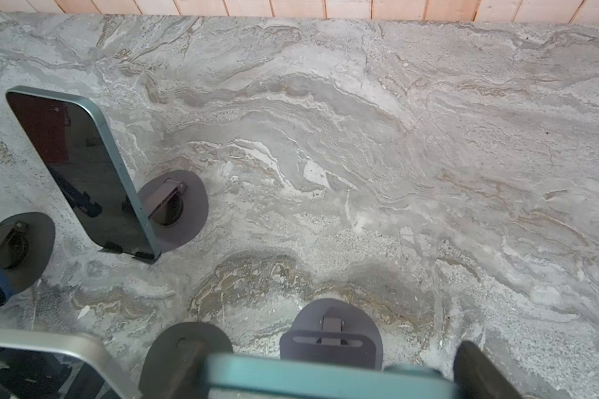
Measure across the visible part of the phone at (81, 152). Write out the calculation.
Physical size ≈ 14.9 cm
Endpoints: (44, 90), (145, 261)
Apparent size = √((145 − 44)² + (261 − 90)²) = 199 px
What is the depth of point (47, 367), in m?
0.149
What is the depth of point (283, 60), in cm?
41.6
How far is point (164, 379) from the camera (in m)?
0.078
